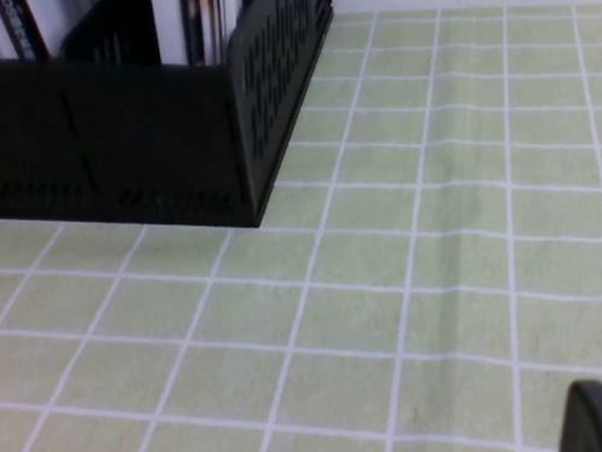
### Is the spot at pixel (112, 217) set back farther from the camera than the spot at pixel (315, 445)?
Yes.

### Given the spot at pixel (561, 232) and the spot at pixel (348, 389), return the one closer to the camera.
spot at pixel (348, 389)

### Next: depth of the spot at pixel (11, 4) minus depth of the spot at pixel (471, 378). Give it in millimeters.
70

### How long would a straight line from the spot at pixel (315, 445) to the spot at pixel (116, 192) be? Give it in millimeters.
180

